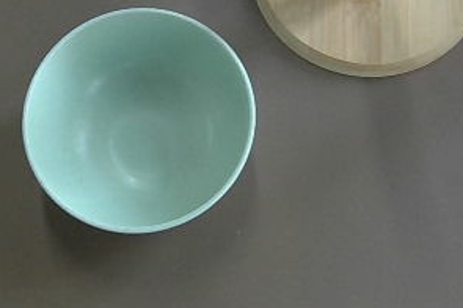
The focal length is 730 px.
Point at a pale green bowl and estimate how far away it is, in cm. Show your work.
Location: (138, 110)
Edges: (56, 203), (221, 38)
Span in the image = √((221 - 56)² + (203 - 38)²) = 233 px
True span ≈ 13.3 cm
Distance = focal length · true span / span in the image = 730 · 13.3 / 233 = 41.7 cm
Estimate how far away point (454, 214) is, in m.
0.435
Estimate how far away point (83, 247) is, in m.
0.452
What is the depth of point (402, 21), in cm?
46.1
